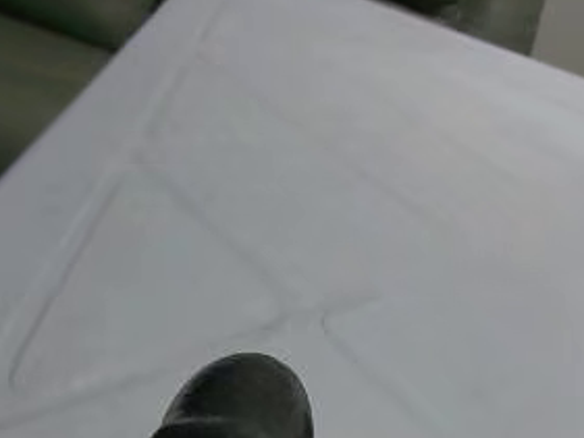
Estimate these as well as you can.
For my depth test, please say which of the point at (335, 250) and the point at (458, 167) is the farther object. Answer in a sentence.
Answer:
Checking the point at (335, 250) against the point at (458, 167), the farther from the camera turns out to be the point at (458, 167).
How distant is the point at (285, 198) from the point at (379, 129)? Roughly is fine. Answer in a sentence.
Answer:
Measured in 3D, the distance from the point at (379, 129) to the point at (285, 198) is 14 centimetres.
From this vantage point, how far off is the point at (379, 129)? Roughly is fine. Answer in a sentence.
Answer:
The point at (379, 129) has a depth from the camera of 47 centimetres.
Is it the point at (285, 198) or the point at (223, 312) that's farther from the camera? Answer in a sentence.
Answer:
In terms of distance to the camera, between the point at (285, 198) and the point at (223, 312) the larger belongs to the point at (285, 198).
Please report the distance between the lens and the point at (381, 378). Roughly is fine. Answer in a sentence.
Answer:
The point at (381, 378) has a depth from the camera of 24 centimetres.
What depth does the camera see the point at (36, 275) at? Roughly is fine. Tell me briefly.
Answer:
The point at (36, 275) is at a depth of 24 centimetres.
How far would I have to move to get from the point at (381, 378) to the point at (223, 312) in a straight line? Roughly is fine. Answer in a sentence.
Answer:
The point at (223, 312) lies at a distance from the point at (381, 378) of about 5 centimetres.
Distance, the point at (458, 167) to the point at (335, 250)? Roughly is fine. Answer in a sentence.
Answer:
The direct distance between the point at (458, 167) and the point at (335, 250) works out to 17 centimetres.
